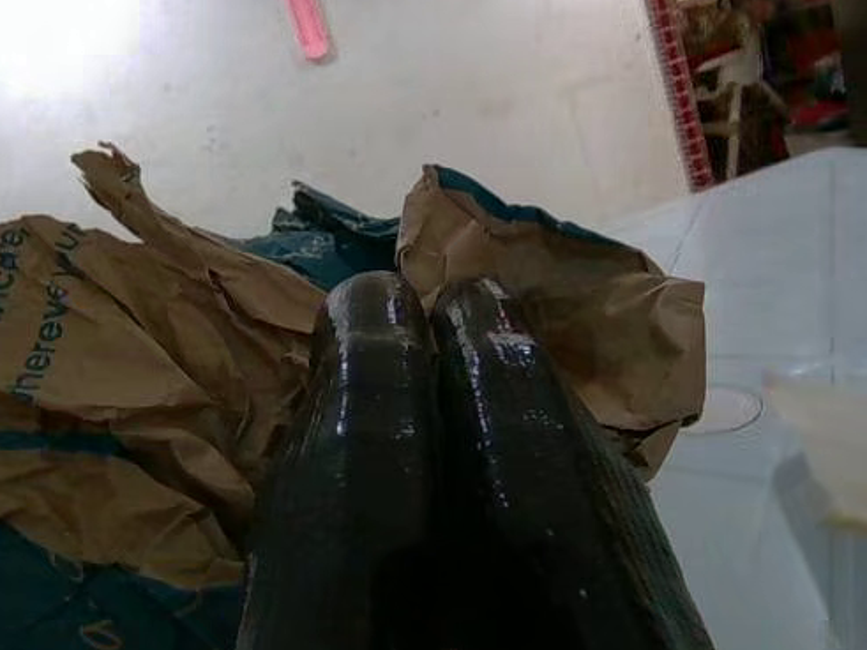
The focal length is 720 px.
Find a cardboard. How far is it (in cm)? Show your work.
Pixel: (618, 324)
Edge pixels: (421, 180), (702, 403)
Span in pixels = sqrt((702 - 421)^2 + (403 - 180)^2) = 359 px
True span: about 5.2 cm
Distance = focal length * true span / span in pixels = 720 * 5.2 / 359 = 10.4 cm
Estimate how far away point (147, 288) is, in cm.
11.8
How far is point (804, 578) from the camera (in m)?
0.23
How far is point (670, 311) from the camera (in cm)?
10.3
